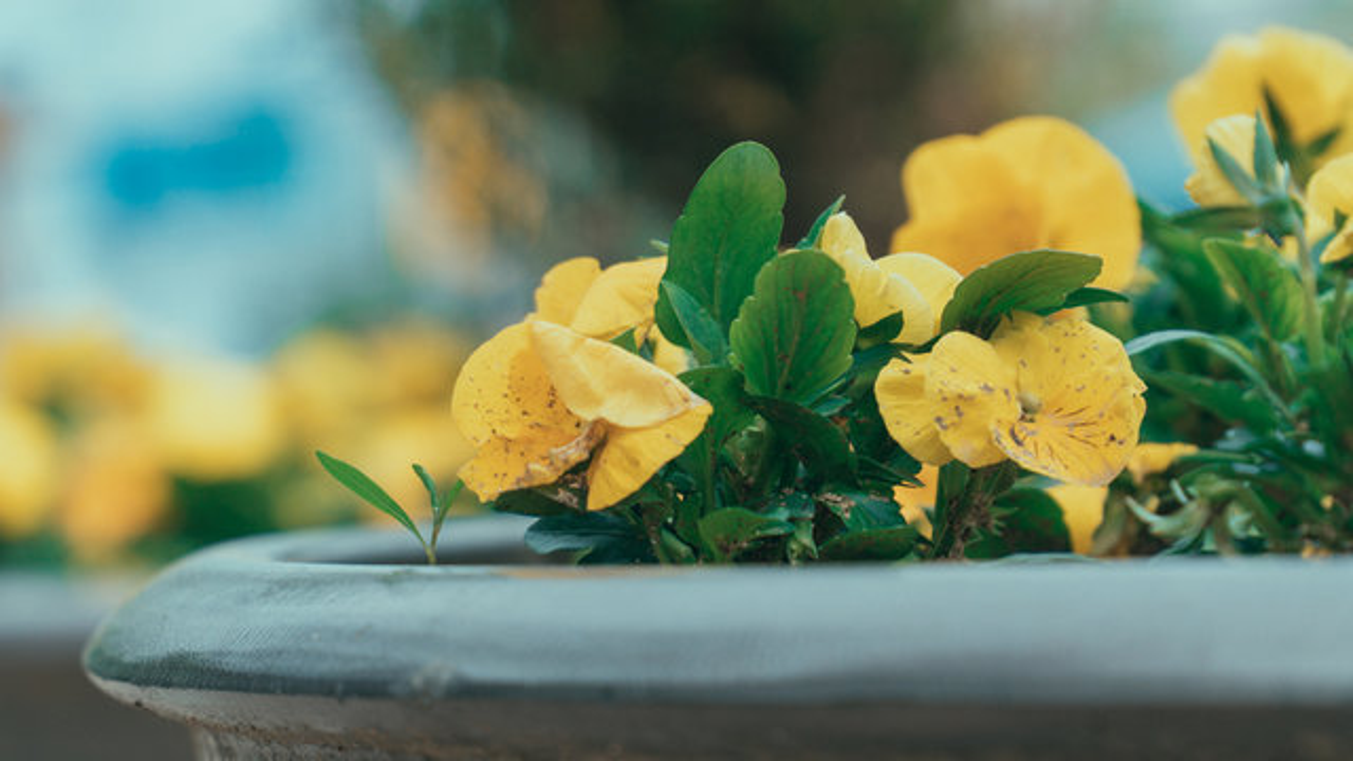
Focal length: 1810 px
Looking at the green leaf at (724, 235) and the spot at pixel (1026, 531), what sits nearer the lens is the green leaf at (724, 235).
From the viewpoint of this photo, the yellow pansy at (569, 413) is three hundred forty-five millimetres away.
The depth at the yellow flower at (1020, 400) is three hundred forty-three millimetres.
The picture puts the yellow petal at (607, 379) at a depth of three hundred twenty-seven millimetres.
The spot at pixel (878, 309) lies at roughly three hundred forty-five millimetres from the camera.
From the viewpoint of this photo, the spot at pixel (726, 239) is three hundred fifty-one millimetres away.
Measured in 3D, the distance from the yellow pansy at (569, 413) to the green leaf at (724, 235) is forty-six millimetres.
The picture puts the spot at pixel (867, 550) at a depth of three hundred thirty-seven millimetres.
